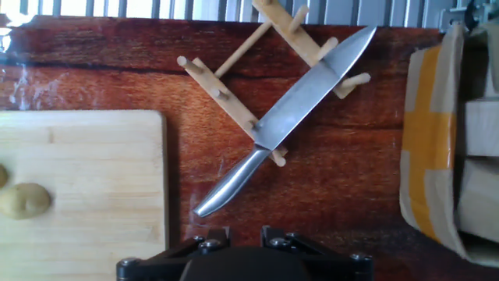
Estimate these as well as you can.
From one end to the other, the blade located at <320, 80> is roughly 18.3 centimetres.
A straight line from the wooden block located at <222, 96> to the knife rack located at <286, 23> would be 11.3 centimetres long.
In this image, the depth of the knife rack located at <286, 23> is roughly 41.3 centimetres.
